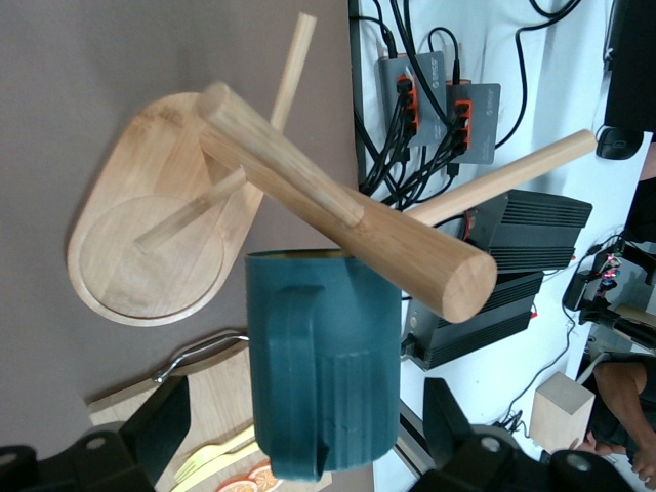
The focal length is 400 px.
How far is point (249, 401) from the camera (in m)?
0.469
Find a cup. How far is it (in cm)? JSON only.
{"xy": [324, 315], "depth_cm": 15.6}
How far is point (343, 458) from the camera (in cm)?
16.5
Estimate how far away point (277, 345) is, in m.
0.150
